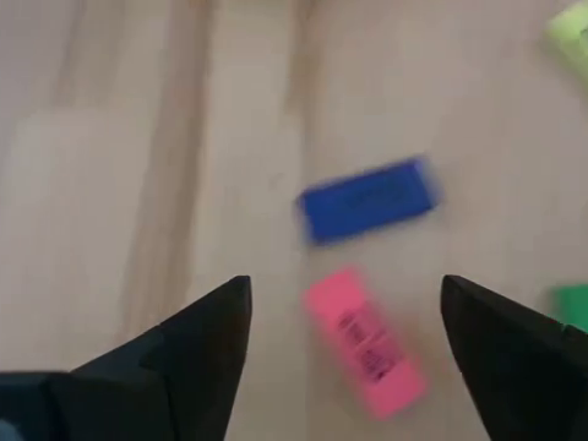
Depth estimate for the spot at pixel (x=97, y=217), please. No need to be exact. 170 mm
Estimate the distance between the camera and the spot at pixel (x=58, y=130). No need to be exact. 186 mm
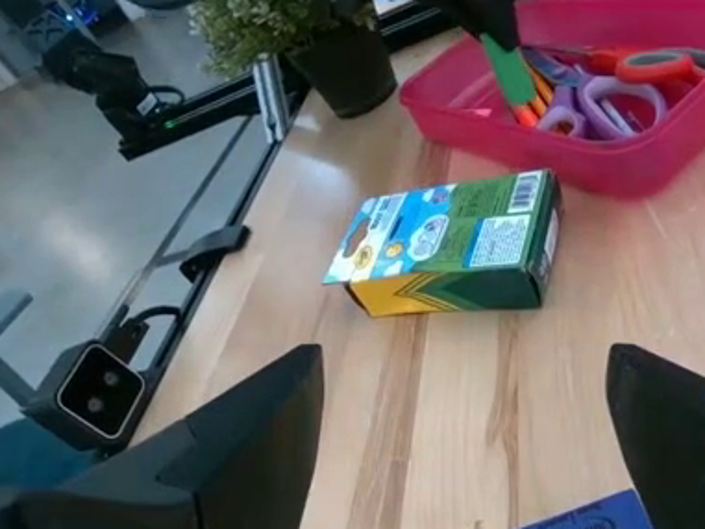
Depth estimate for the spot at pixel (x=461, y=124), please. No need to be exact. 374 mm
Estimate the distance between the camera and the spot at pixel (x=683, y=215). No need to be exact. 268 mm
